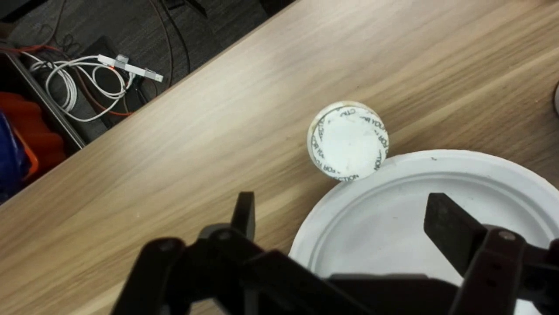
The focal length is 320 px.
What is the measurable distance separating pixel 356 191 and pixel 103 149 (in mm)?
214

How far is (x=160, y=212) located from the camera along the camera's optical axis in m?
0.277

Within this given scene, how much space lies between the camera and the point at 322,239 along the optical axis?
24.7 centimetres

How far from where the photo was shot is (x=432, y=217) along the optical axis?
15.3 cm

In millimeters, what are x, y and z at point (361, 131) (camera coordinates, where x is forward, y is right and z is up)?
(164, 41, 15)

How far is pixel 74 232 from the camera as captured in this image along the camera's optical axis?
291mm

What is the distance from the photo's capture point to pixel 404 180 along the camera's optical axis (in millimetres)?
230

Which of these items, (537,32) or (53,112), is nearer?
(537,32)

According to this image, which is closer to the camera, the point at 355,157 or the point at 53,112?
the point at 355,157

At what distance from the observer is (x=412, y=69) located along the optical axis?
0.234 meters

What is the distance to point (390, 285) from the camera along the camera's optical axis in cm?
9.3

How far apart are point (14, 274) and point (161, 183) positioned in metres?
0.180

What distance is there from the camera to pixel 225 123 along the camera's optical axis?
0.845 feet

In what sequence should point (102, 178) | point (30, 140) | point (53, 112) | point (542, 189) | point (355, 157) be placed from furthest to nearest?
point (53, 112) → point (30, 140) → point (102, 178) → point (542, 189) → point (355, 157)

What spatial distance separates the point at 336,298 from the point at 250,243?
42mm

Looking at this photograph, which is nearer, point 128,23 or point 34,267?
point 34,267

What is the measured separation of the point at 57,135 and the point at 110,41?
445mm

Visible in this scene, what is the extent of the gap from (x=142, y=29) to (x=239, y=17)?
0.419m

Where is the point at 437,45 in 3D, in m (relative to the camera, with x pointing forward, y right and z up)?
(0.230, 0.112, 0.081)

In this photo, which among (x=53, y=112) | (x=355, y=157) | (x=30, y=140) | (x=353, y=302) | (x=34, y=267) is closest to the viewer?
(x=353, y=302)

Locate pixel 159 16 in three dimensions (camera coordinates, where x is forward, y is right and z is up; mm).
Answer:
(1316, -501, 585)

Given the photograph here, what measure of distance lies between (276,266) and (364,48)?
193mm

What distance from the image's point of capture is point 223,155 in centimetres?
26.2
